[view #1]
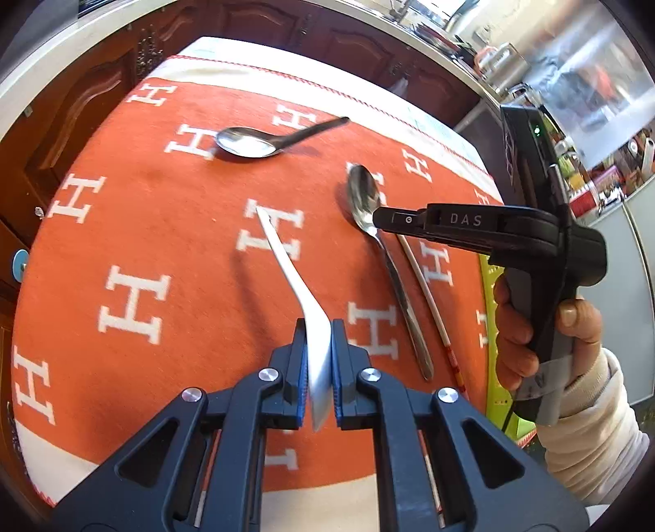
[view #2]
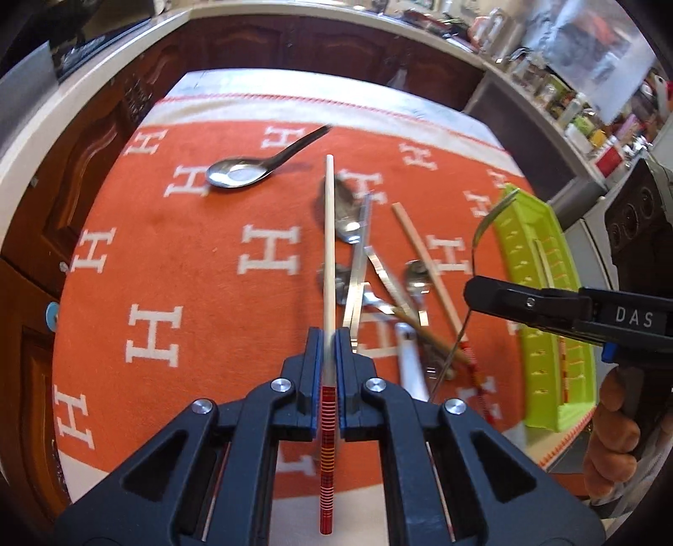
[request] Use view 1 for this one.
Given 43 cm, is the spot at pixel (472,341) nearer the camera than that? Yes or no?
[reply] Yes.
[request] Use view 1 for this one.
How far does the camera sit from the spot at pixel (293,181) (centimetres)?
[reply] About 21.5 cm.
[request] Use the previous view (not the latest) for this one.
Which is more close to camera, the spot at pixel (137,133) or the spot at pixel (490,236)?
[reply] The spot at pixel (490,236).
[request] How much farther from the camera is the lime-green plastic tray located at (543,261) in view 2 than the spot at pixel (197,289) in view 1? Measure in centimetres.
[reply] 13.3 cm.
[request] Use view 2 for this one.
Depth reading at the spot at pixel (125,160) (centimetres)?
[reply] About 21.3 cm.
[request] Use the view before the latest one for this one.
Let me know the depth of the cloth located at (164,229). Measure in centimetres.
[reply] About 15.3 cm.
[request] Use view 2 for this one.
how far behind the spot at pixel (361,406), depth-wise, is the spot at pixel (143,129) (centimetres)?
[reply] About 16.5 cm.
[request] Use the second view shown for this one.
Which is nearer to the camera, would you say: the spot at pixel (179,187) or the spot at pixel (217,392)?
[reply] The spot at pixel (217,392).
